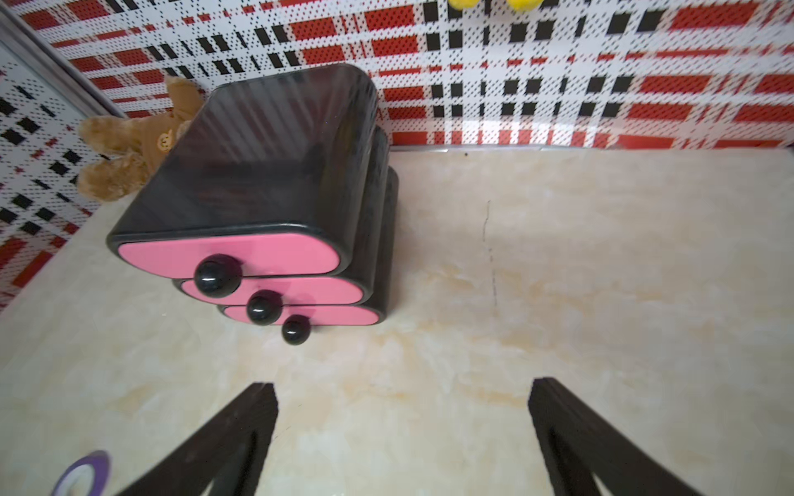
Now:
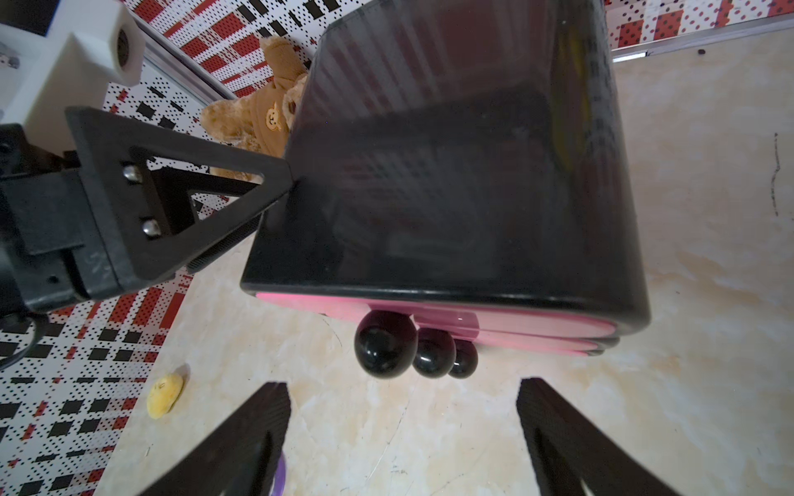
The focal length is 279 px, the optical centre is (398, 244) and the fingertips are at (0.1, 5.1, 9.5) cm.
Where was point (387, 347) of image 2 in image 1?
[217, 275]
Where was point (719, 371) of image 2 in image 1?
[450, 325]
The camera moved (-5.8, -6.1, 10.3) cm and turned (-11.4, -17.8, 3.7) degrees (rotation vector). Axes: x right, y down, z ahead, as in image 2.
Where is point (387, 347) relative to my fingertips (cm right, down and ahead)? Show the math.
Same point in image 1: (217, 275)
Lens distortion: small
Corrected for the turn = (217, 275) rotated by (11.4, 17.8, -3.7) degrees = (323, 226)
Disparity in y = 226 - 347 = -121 px
Pixels from centre = 226 - 244 = -18 px
Depth = (focal length * move down - pixels from centre * move ahead) / disparity = (279 * (-6.1) - (-18) * 10.3) / (-121) = (-1701.9 - (-185.4)) / (-121) = -1516.5 / (-121) = 12.5 cm
Right of the camera ≈ -0.5 cm
Down from the camera ≈ 4.3 cm
Offset = (right, down, depth) - fingertips = (-0.5, 4.3, 12.5) - (0.1, 5.1, 9.5) = (-0.6, -0.8, 3.0) cm
If I closed now, would that point be between the fingertips? no
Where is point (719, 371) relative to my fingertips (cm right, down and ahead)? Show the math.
Same point in image 1: (450, 325)
Lens distortion: small
Corrected for the turn = (450, 325) rotated by (11.4, 17.8, -3.7) degrees = (549, 266)
Disparity in x = 549 - 719 = -170 px
Pixels from centre = 549 - 398 = 151 px
Depth = (focal length * move right - pixels from centre * move ahead) / disparity = (279 * (-5.8) - 151 * 10.3) / (-170) = (-1618.2 - 1555.3) / (-170) = -3173.5 / (-170) = 18.7 cm
Right of the camera ≈ 21.6 cm
Down from the camera ≈ 8.0 cm
Offset = (right, down, depth) - fingertips = (21.6, 8.0, 18.7) - (0.1, 5.1, 9.5) = (21.5, 2.9, 9.2) cm
If I closed now, would that point be between the fingertips? no
